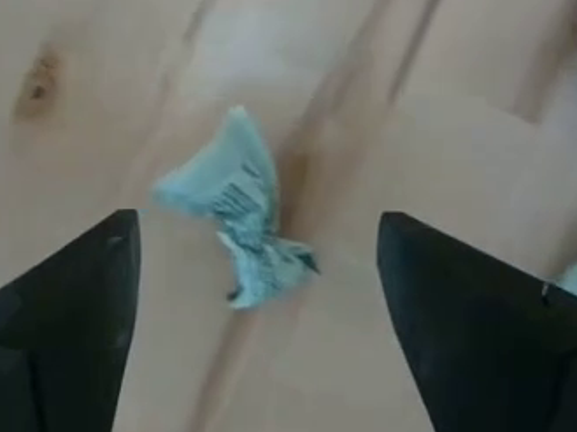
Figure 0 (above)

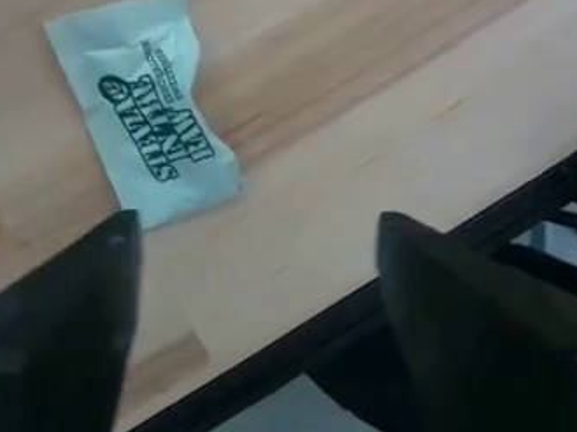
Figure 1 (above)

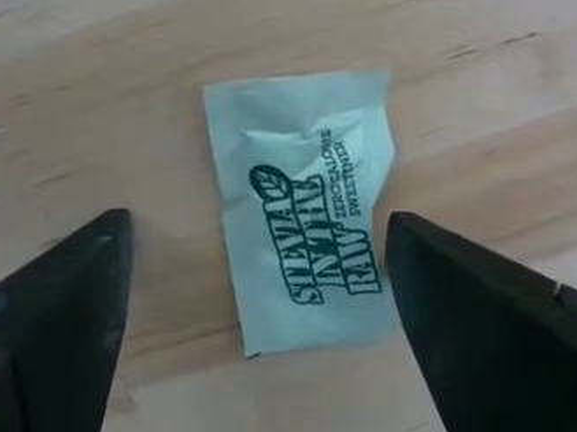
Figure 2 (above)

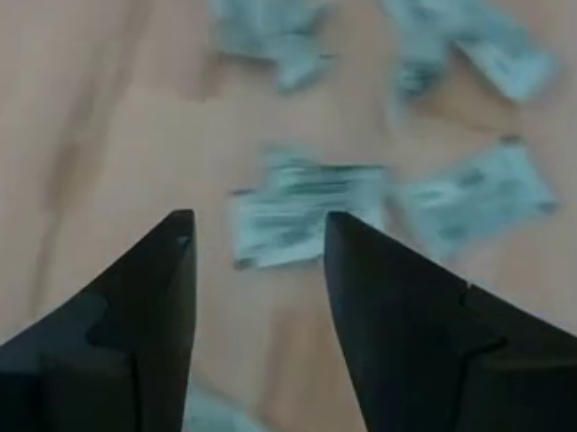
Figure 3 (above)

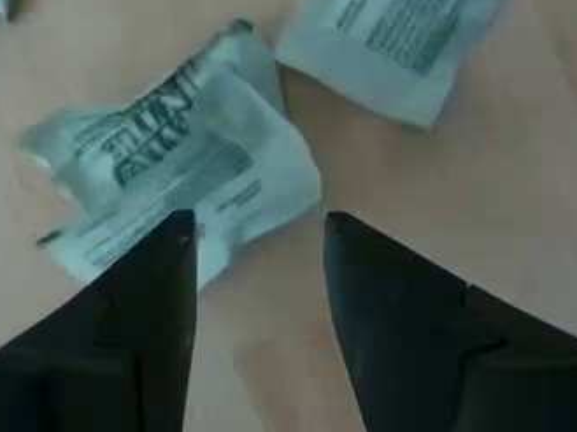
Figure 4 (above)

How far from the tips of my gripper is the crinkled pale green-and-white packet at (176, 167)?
Distance is 23 millimetres.
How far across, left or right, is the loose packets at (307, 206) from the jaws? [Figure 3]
30 millimetres to the right to line up with the loose packets at (307, 206).
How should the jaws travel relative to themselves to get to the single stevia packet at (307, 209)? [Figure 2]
Estimate: 8 millimetres to the right, 6 millimetres up and 0 millimetres forward.
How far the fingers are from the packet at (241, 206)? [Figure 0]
That's about 33 millimetres.
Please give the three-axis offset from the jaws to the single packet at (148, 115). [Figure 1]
26 millimetres to the left, 12 millimetres up and 40 millimetres forward to reach the single packet at (148, 115).
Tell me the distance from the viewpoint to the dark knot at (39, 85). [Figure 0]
I'd say 133 millimetres.
